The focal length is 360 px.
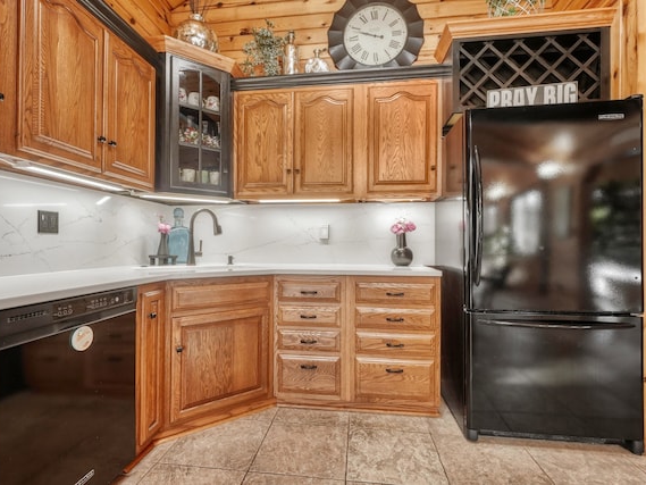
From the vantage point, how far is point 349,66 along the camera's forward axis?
9.01 ft

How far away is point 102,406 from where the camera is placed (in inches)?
56.1

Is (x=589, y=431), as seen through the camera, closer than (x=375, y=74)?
Yes

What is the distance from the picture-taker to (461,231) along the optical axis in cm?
198

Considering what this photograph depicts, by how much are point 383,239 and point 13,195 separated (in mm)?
2238

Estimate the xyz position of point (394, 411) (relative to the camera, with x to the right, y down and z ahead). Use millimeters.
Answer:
(429, 1020, 2177)

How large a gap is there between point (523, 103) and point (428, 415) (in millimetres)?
1842

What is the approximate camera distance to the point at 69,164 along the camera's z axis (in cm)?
161

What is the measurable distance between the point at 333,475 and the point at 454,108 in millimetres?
2105

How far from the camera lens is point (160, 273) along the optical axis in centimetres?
190

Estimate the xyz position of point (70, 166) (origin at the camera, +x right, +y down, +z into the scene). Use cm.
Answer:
(-117, -35, 163)

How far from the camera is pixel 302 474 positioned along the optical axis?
5.29 feet

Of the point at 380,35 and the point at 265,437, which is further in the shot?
the point at 380,35

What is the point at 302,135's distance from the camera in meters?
2.52

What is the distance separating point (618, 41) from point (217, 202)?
2.73 m

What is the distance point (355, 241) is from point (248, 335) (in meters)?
1.12

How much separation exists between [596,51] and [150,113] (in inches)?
106

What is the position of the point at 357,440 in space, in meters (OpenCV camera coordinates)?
(0.18, 1.04, 1.90)

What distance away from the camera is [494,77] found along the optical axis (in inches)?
87.7

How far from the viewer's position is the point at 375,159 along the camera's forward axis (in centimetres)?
248

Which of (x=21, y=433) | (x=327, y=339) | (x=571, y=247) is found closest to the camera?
(x=21, y=433)

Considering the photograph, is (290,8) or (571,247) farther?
(290,8)

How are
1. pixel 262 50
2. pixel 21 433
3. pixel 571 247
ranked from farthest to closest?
pixel 262 50 → pixel 571 247 → pixel 21 433
